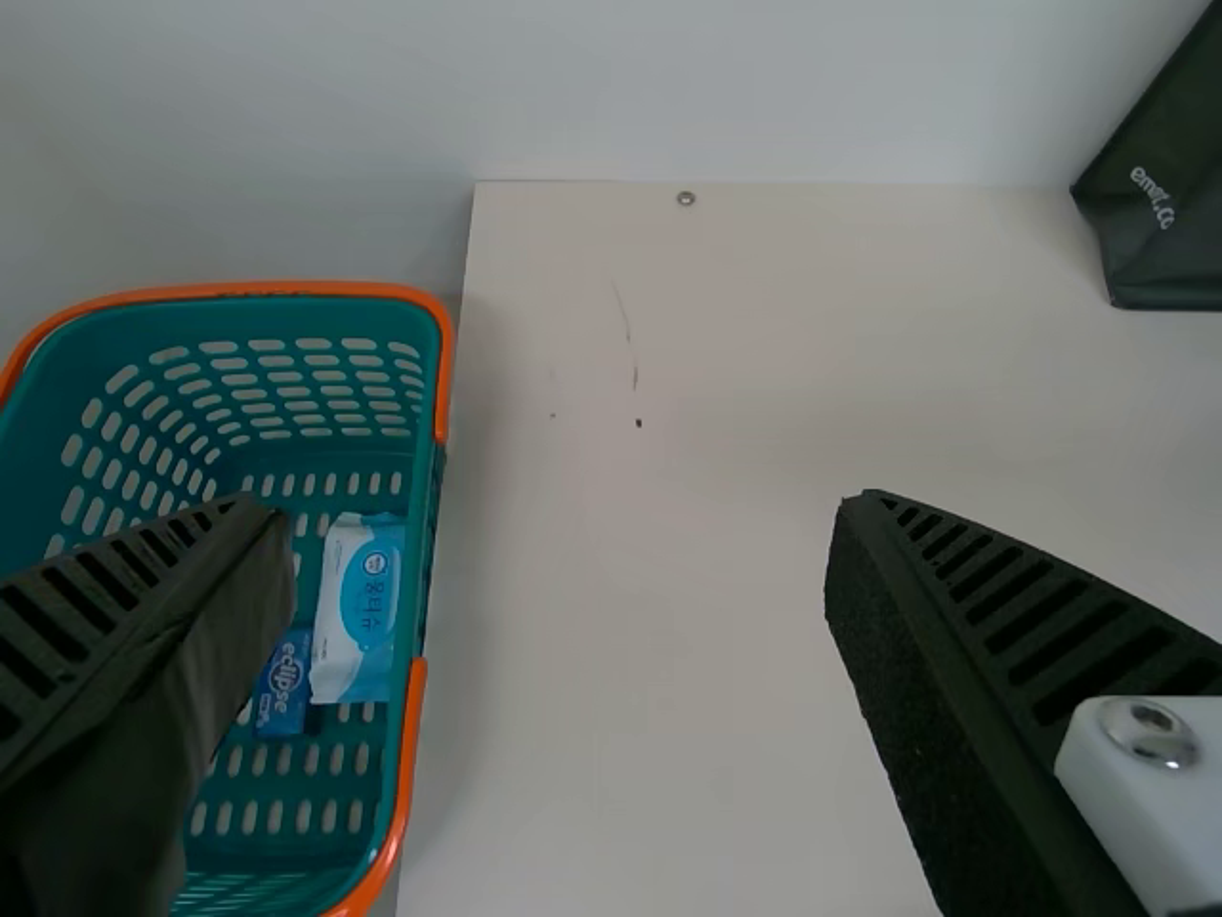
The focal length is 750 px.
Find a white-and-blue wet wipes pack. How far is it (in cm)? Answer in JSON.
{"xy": [363, 549], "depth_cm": 55.7}
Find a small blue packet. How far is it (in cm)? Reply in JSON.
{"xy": [281, 692], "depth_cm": 53.3}
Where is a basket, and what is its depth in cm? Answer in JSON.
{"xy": [155, 402], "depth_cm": 54.7}
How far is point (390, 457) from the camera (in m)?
0.643
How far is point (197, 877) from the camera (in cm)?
46.1
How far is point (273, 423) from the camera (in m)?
0.612
